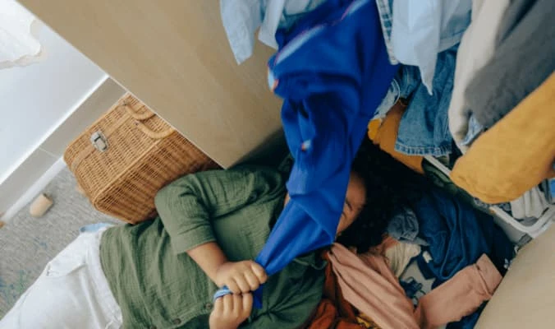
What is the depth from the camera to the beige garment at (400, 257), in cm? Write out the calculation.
Edge pixels: (419, 245), (394, 275)
True span across the line of sight ≈ 10.1 cm
Apparent span = √((419 - 394)² + (275 - 245)²) = 39 px
Focal length ≈ 410 px
Distance from the camera = focal length · true span / apparent span = 410 · 10.1 / 39 = 106.2 cm
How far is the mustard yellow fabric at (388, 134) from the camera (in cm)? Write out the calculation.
Edge pixels: (398, 101), (421, 173)
True span across the line of sight ≈ 14.6 cm
Apparent span = √((421 - 398)² + (173 - 101)²) = 76 px
Distance from the camera = focal length · true span / apparent span = 410 · 14.6 / 76 = 78.8 cm
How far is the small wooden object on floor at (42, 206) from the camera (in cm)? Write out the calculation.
Edge pixels: (49, 196), (31, 215)
True span across the line of sight ≈ 8.9 cm
Apparent span = √((49 - 31)² + (215 - 196)²) = 26 px
Distance from the camera = focal length · true span / apparent span = 410 · 8.9 / 26 = 140.3 cm
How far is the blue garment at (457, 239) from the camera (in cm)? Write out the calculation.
Edge pixels: (419, 236), (507, 236)
True span across the line of sight ≈ 21.8 cm
Apparent span = 507 - 419 = 88 px
Distance from the camera = focal length · true span / apparent span = 410 · 21.8 / 88 = 101.6 cm
